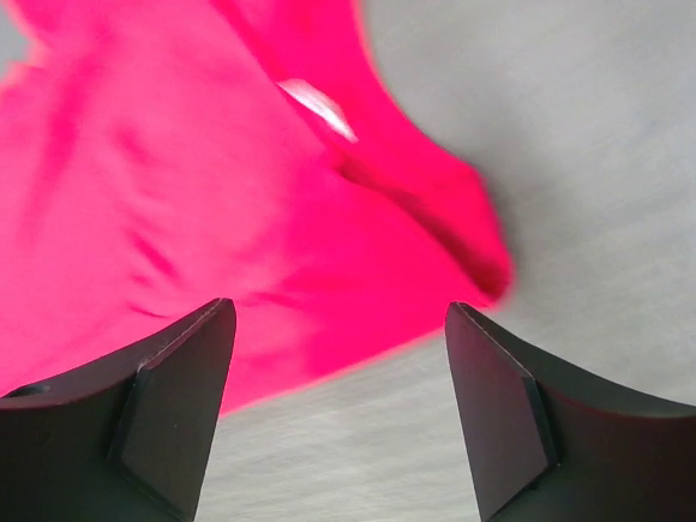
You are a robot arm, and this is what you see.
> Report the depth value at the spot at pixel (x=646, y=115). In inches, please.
7.2 in
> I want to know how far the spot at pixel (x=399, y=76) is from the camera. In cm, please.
22.7 cm
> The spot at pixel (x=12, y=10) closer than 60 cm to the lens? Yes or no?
yes
